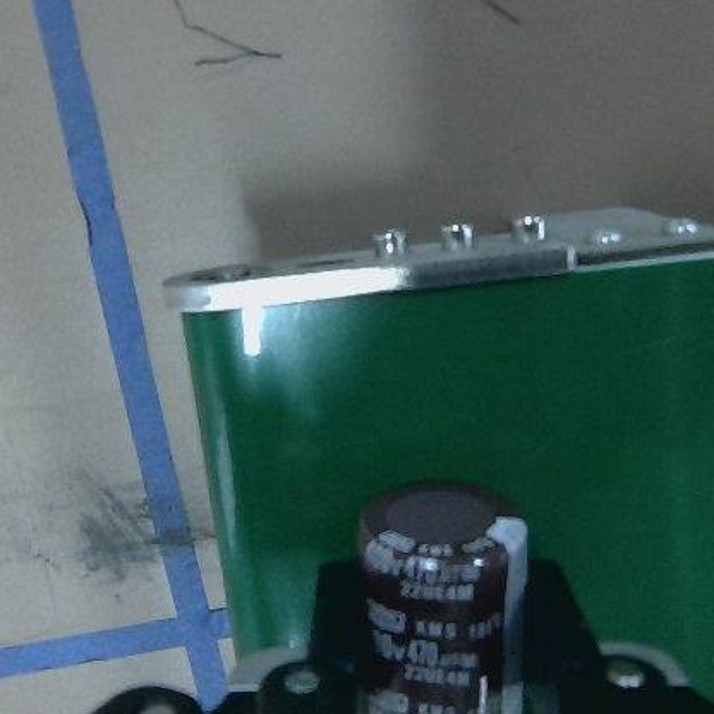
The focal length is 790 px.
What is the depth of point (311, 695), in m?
0.109
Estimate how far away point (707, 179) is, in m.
0.225
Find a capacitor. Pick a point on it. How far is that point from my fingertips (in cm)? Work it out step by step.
Where the fingertips would meet: at (436, 610), depth ≈ 16.0 cm
Capacitor: at (441, 544), depth ≈ 13.7 cm
Forward = object depth - fingertip depth = 13.7 - 16.0 = -2.3 cm
Right of the fingertips ≈ -0.1 cm
Down from the fingertips ≈ -2.0 cm
Straight-line distance = √(forward² + right² + down²) = √((-2.3)² + (-0.1)² + (-2.0)²) = 3.0 cm
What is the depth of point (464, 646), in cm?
13.7
